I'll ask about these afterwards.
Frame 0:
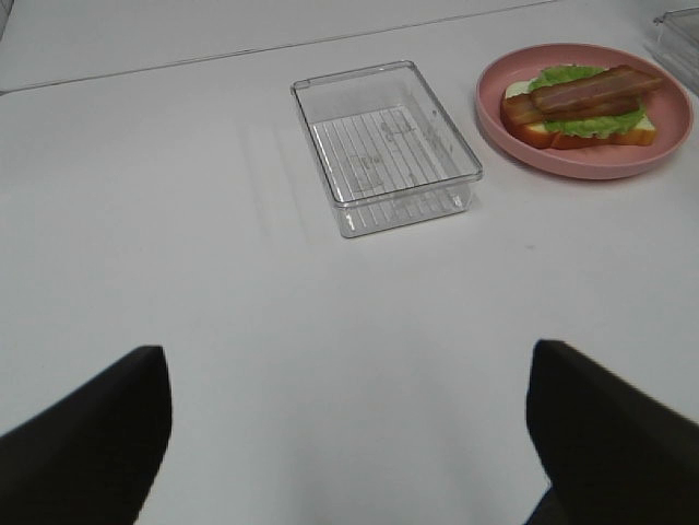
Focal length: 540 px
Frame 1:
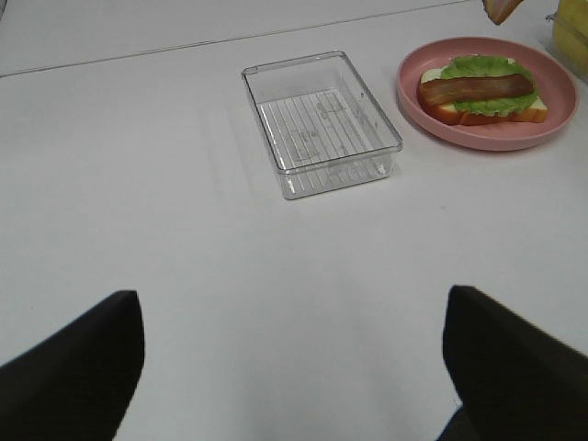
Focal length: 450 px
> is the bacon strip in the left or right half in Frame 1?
right
